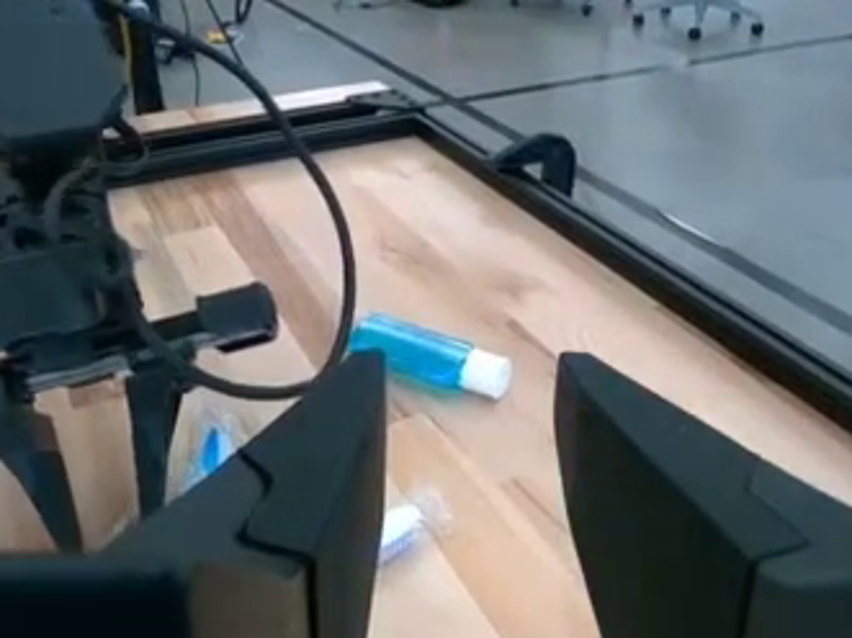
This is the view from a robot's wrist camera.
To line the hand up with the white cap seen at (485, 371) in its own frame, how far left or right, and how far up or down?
3.9 cm to the right; 16.7 cm down.
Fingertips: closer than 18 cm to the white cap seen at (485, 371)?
No.
